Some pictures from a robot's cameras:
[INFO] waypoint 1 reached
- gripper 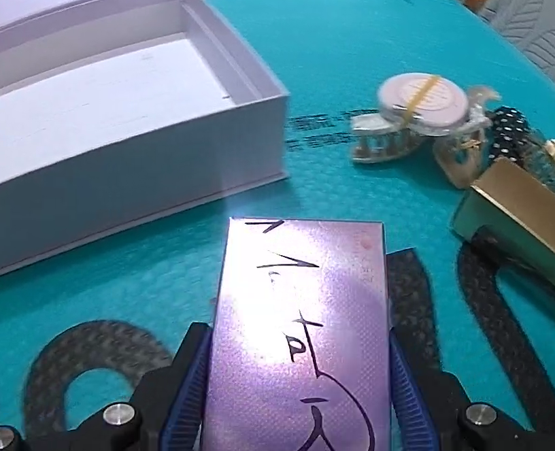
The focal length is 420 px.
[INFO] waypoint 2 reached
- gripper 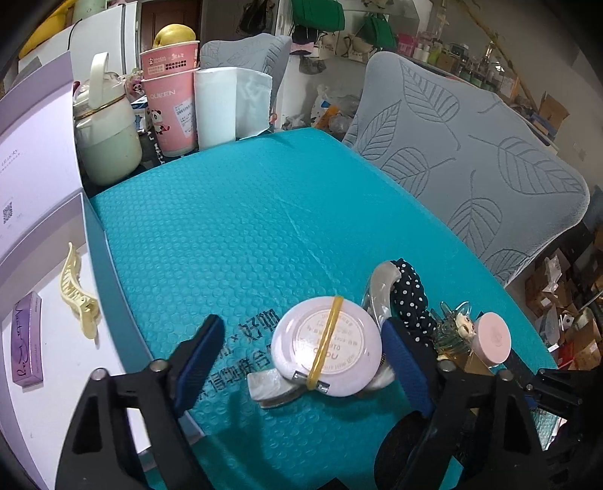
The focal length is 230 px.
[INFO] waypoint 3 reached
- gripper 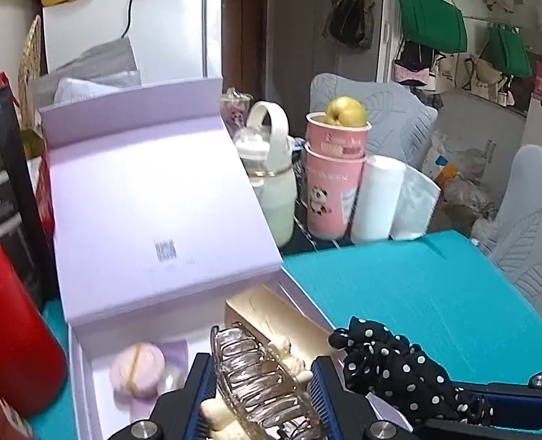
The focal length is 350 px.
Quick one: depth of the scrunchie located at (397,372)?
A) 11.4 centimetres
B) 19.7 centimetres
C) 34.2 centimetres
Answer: A
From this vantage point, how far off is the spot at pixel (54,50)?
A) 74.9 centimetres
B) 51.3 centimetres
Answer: A
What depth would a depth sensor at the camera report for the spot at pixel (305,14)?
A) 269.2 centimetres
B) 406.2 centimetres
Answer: A
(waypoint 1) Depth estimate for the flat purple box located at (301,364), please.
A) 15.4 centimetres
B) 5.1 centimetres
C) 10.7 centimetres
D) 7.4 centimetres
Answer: C
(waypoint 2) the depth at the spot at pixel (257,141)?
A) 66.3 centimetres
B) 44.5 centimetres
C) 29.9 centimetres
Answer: C
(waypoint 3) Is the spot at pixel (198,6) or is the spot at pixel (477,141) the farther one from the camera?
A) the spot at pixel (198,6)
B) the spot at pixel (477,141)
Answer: B
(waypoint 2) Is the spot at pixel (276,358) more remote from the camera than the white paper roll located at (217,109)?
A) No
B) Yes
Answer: A
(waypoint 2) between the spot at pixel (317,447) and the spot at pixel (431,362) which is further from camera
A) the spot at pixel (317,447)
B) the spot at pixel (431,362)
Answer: A
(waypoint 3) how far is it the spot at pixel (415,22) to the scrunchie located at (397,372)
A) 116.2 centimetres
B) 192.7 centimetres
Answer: B
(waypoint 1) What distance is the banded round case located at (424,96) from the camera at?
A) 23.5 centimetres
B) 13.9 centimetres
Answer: A
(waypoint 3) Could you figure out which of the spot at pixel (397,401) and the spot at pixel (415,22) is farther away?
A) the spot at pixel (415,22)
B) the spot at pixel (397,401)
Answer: A
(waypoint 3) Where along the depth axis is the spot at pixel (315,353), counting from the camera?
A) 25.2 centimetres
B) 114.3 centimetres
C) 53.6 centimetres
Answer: A
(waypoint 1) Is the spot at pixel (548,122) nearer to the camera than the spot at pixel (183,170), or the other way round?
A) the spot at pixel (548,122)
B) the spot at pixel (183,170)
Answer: B
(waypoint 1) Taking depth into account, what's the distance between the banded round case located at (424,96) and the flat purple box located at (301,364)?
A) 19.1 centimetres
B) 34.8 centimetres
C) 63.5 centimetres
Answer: A
